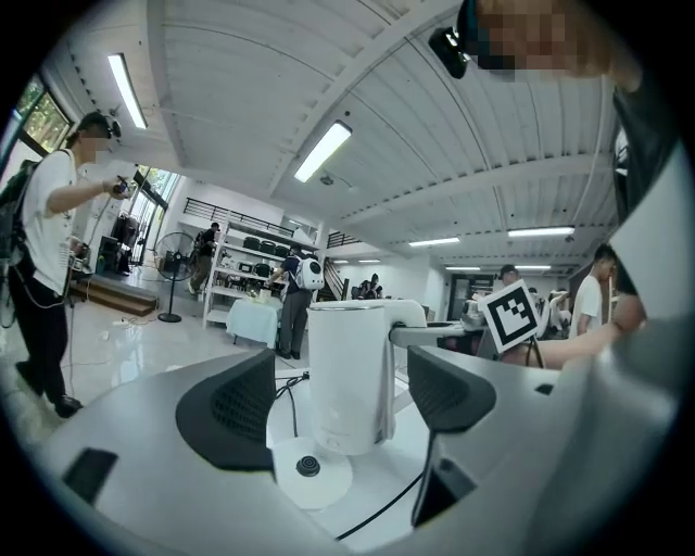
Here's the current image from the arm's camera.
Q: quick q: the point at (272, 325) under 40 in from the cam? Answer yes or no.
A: No.
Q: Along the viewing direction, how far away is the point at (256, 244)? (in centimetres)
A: 266.3 cm, roughly.
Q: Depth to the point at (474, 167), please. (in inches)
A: Estimated at 61.5 in.
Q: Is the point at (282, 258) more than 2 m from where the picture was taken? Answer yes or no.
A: Yes.
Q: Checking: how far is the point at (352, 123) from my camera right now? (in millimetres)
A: That's 1426 mm.
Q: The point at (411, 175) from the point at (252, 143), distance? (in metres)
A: Around 2.357 m.
